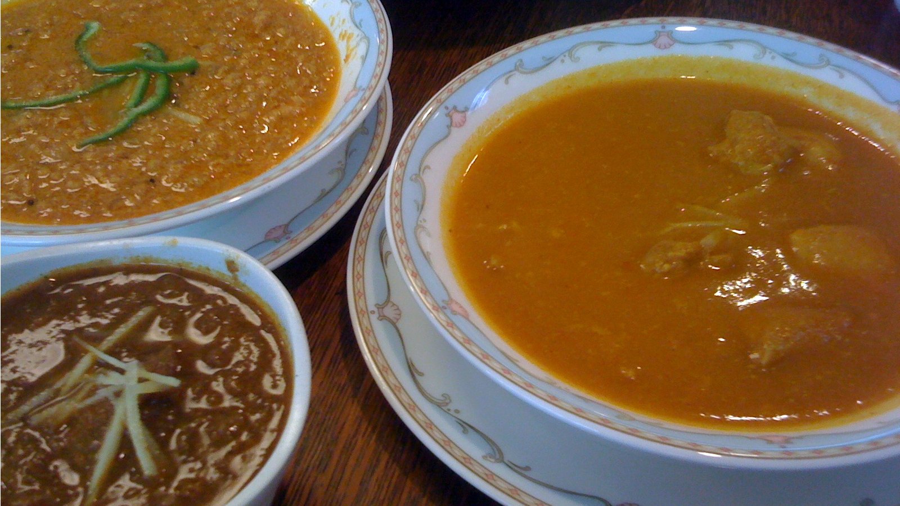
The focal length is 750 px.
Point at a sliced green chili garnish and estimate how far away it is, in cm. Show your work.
Location: (130, 63)
Opposite edges: (75, 46), (193, 71)
Size in pixels = √((193 − 75)² + (71 − 46)²) = 121 px
True size ≈ 4.9 cm
Depth = focal length × true size / size in pixels = 750 × 4.9 / 121 = 30.4 cm
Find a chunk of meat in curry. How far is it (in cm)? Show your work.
Location: (790, 329)
Opposite edges: (746, 336), (851, 320)
Size in pixels = √((851 − 746)² + (336 − 320)²) = 106 px
True size ≈ 3.1 cm
Depth = focal length × true size / size in pixels = 750 × 3.1 / 106 = 21.9 cm
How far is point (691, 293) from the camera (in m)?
0.23
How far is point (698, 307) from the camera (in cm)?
22.4
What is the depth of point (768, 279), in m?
0.23
